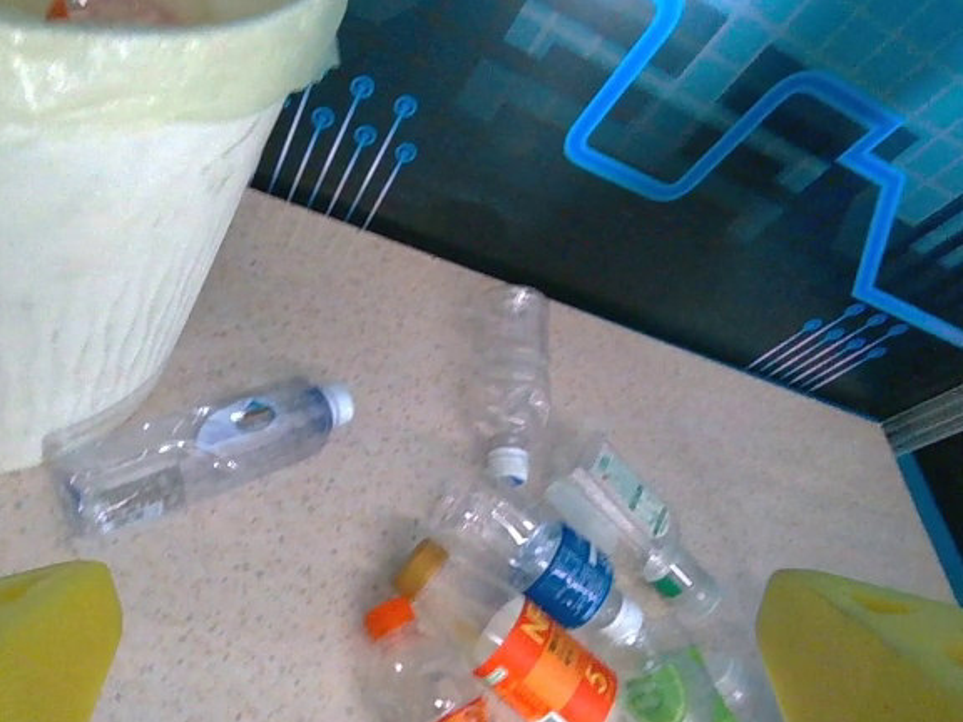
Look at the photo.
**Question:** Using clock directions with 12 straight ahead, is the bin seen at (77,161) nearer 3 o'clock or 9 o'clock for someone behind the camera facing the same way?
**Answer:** 9 o'clock

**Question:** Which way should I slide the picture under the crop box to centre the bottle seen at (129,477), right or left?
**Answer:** Right

